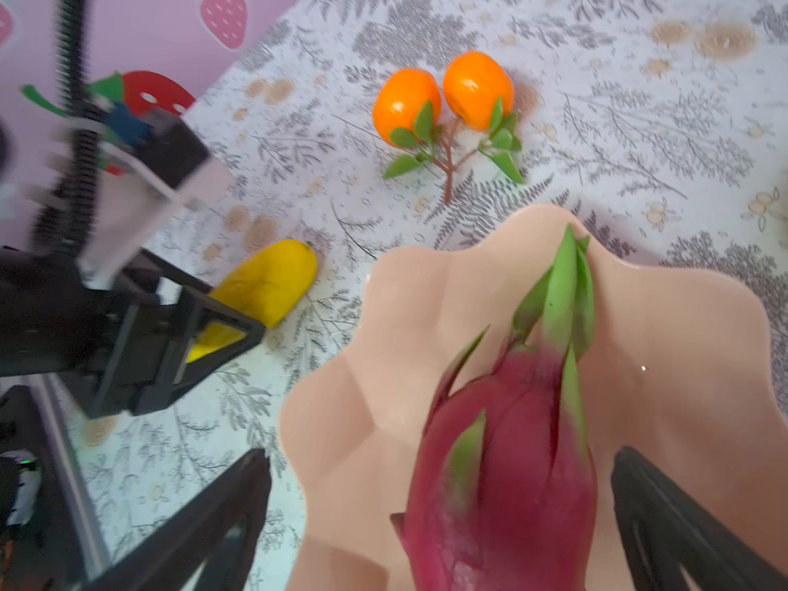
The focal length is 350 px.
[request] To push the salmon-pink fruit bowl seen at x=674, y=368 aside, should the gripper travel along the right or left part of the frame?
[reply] Right.
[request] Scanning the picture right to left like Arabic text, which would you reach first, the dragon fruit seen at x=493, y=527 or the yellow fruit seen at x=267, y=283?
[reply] The dragon fruit.
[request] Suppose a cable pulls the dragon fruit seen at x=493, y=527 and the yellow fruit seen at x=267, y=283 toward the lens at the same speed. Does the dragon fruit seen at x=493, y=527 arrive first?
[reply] Yes.
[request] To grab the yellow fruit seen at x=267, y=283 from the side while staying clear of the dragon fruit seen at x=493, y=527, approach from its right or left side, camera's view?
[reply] Left.
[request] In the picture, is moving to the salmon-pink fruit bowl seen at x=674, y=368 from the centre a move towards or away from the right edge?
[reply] Towards.
